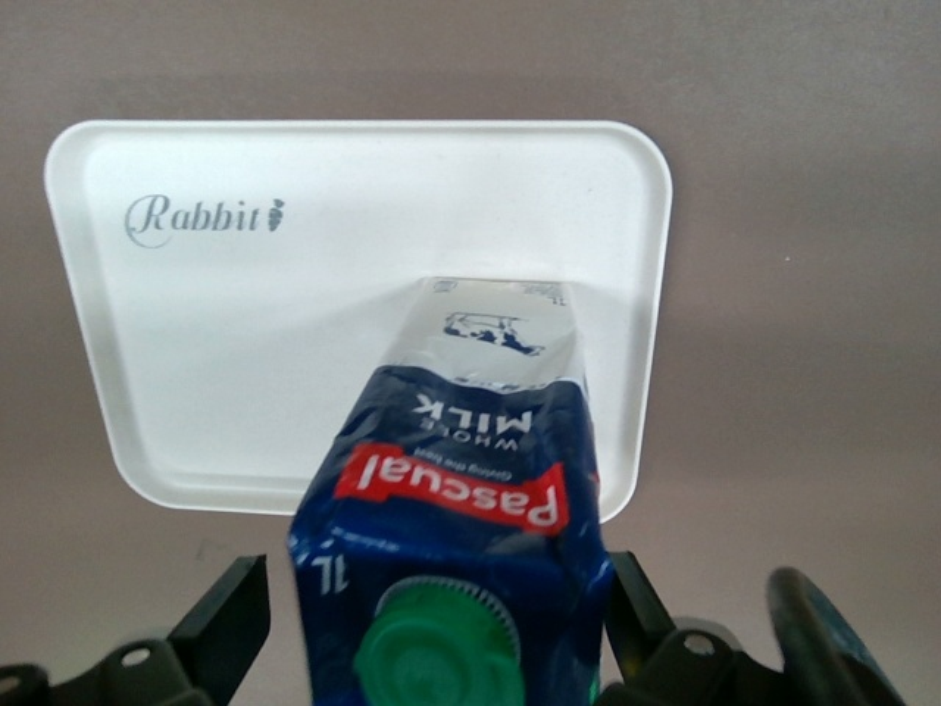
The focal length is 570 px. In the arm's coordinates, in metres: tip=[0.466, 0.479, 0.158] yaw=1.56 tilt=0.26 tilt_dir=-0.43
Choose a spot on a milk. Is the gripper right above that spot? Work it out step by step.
Milk: pixel (462, 514)
Spot straight below the gripper: (482, 364)
Offset right in the image ≈ 0.012 m (as if seen from straight overhead; perspective puts the point's pixel left of the landing spot)
Offset up in the image ≈ 0.036 m (as if seen from straight overhead; perspective puts the point's pixel below the landing spot)
Image right, in the arm's axes = (cos(yaw), sin(yaw)) = (cos(1.56), sin(1.56)) = (0.011, 1.000)
Image up, in the arm's axes = (-sin(yaw), cos(yaw)) = (-1.000, 0.011)
Move = offset right · image right + offset up · image up = 0.012 · (0.011, 1.000) + 0.036 · (-1.000, 0.011) = (-0.036, 0.012) m
Goal = tip + move = (0.466, 0.479) + (-0.036, 0.012) = (0.430, 0.491) m
Distance to move = √((-0.036)² + 0.012²) = 0.038 m
Lined up (within 0.02 m)? 0.038 ≥ 0.02, so no
